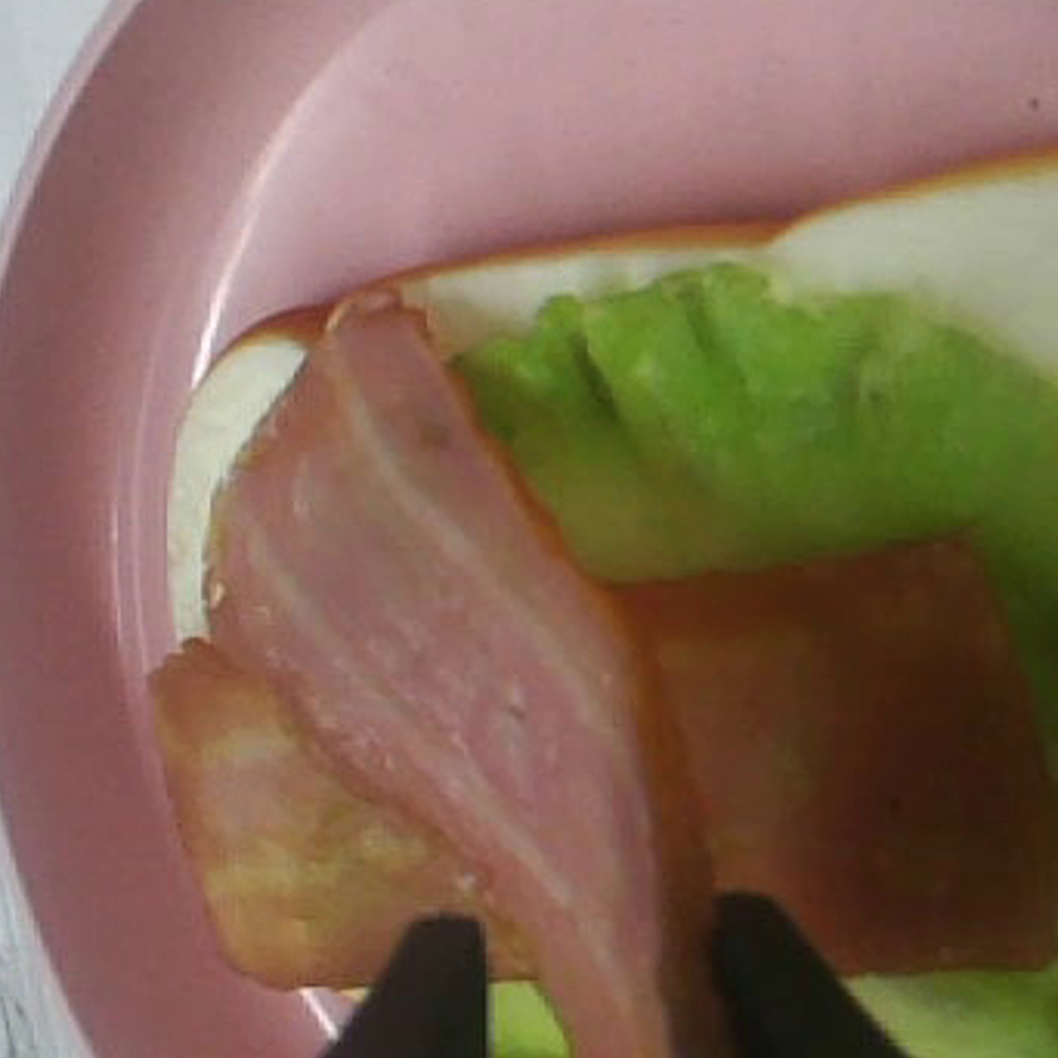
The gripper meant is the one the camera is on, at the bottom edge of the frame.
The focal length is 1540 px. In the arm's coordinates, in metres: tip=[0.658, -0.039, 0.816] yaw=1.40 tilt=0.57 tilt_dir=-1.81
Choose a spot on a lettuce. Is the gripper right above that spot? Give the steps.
Lettuce: at (873, 459)
Spot straight below the gripper: (768, 832)
Offset right in the image ≈ 0.004 m
Offset up in the image ≈ 0.035 m
Image right, in the arm's axes = (cos(yaw), sin(yaw)) = (cos(1.40), sin(1.40)) = (0.170, 0.985)
Image up, in the arm's axes = (-sin(yaw), cos(yaw)) = (-0.985, 0.170)
Move = offset right × image right + offset up × image up = 0.004 × (0.170, 0.985) + 0.035 × (-0.985, 0.170) = (-0.034, 0.010) m
Target = tip + move = (0.658, -0.039) + (-0.034, 0.010) = (0.624, -0.029) m
Length of the move = √((-0.034)² + 0.010²) = 0.035 m
Lined up (within 0.02 m)? 0.035 ≥ 0.02, so no
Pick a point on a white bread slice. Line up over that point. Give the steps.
White bread slice: at (982, 242)
Spot straight below the gripper: (768, 832)
Offset right in the image ≈ 0.011 m
Offset up in the image ≈ 0.055 m
Image right, in the arm's axes = (cos(yaw), sin(yaw)) = (cos(1.40), sin(1.40)) = (0.170, 0.985)
Image up, in the arm's axes = (-sin(yaw), cos(yaw)) = (-0.985, 0.170)
Move = offset right × image right + offset up × image up = 0.011 × (0.170, 0.985) + 0.055 × (-0.985, 0.170) = (-0.052, 0.020) m
Target = tip + move = (0.658, -0.039) + (-0.052, 0.020) = (0.606, -0.019) m
Length of the move = √((-0.052)² + 0.020²) = 0.056 m
Lined up already (within 0.02 m)? 0.056 ≥ 0.02, so no
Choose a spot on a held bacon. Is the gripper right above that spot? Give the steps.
Held bacon: at (474, 679)
Spot straight below the gripper: (768, 832)
Offset right in the image ≈ -0.014 m
Offset up in the image ≈ 0.022 m
Image right, in the arm's axes = (cos(yaw), sin(yaw)) = (cos(1.40), sin(1.40)) = (0.170, 0.985)
Image up, in the arm's axes = (-sin(yaw), cos(yaw)) = (-0.985, 0.170)
Move = offset right × image right + offset up × image up = -0.014 × (0.170, 0.985) + 0.022 × (-0.985, 0.170) = (-0.024, -0.010) m
Target = tip + move = (0.658, -0.039) + (-0.024, -0.010) = (0.634, -0.049) m
Length of the move = √((-0.024)² + (-0.010)²) = 0.026 m
Lined up (within 0.02 m)? 0.026 ≥ 0.02, so no
